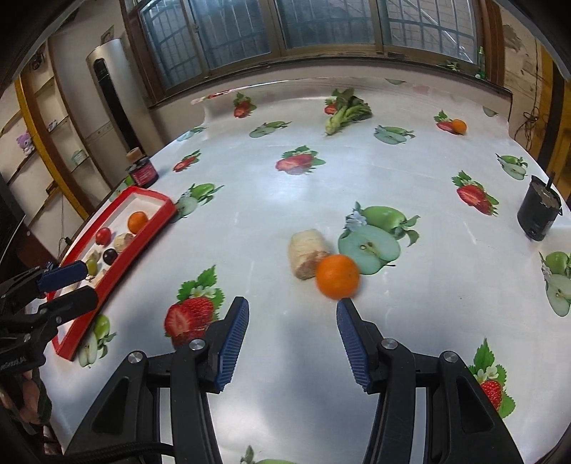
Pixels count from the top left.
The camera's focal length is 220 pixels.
greater camera distance (the red-rimmed shallow white tray at (118,264), the loose round orange fruit at (337,281)): the red-rimmed shallow white tray
estimated width of the pale beige cylindrical chunk at (307,253): 3.3 centimetres
the loose round orange fruit at (337,281) to the pale beige cylindrical chunk at (307,253) dist: 3.2 centimetres
